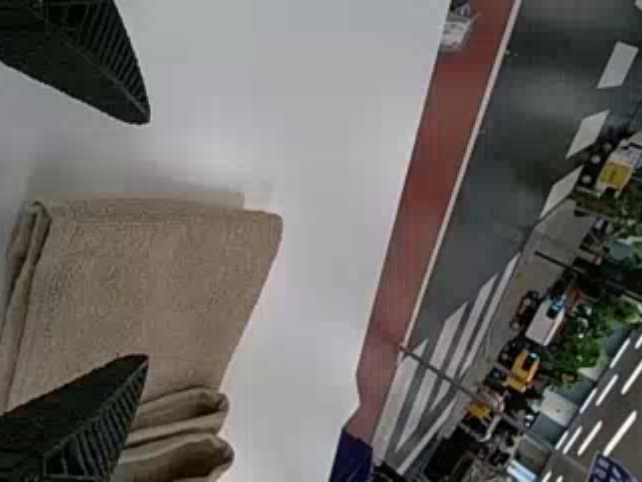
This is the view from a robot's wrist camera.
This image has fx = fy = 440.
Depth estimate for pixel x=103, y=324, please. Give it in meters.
About 0.269 m from the camera.
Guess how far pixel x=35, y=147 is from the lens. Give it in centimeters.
It's roughly 21.3 cm from the lens.
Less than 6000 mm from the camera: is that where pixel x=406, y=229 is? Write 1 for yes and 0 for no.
1
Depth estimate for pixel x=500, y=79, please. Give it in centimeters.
Somewhere near 277.4 cm.
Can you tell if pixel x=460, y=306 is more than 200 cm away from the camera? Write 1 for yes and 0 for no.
1
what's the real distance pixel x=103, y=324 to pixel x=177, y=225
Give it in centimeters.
About 7.5 cm, straight-line.
